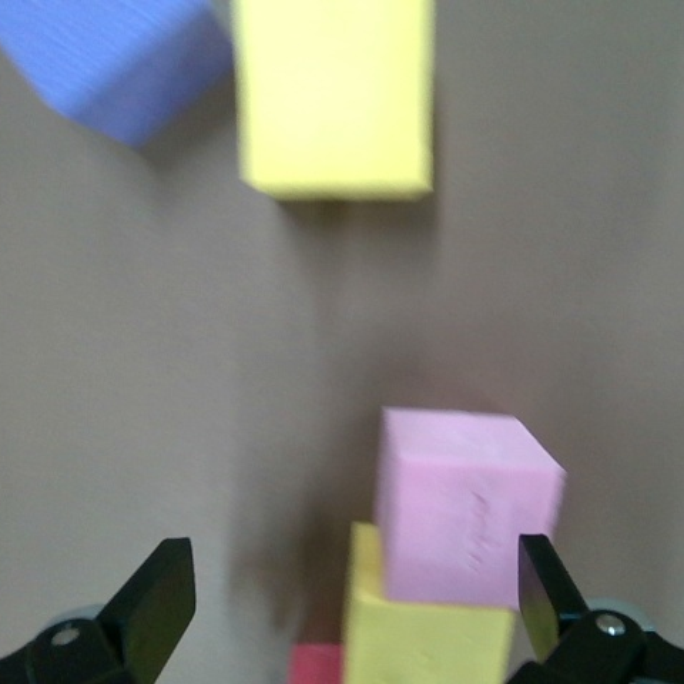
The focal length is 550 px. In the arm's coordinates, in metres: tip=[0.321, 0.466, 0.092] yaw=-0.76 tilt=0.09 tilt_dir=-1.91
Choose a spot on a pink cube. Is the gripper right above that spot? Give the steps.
Pink cube: at (463, 500)
Where the gripper would land: (360, 433)
Offset right in the picture ≈ 0.036 m
Offset up in the picture ≈ 0.001 m
Picture right, in the arm's axes = (cos(yaw), sin(yaw)) = (cos(-0.76), sin(-0.76)) = (0.725, -0.689)
Picture up, in the arm's axes = (-sin(yaw), cos(yaw)) = (0.689, 0.725)
Move = offset right · picture right + offset up · picture up = 0.036 · (0.725, -0.689) + 0.001 · (0.689, 0.725) = (0.027, -0.024) m
New position = tip + move = (0.321, 0.466) + (0.027, -0.024) = (0.348, 0.442) m
Length of the move = √(0.027² + (-0.024)²) = 0.036 m
Lined up (within 0.02 m)? 0.036 ≥ 0.02, so no
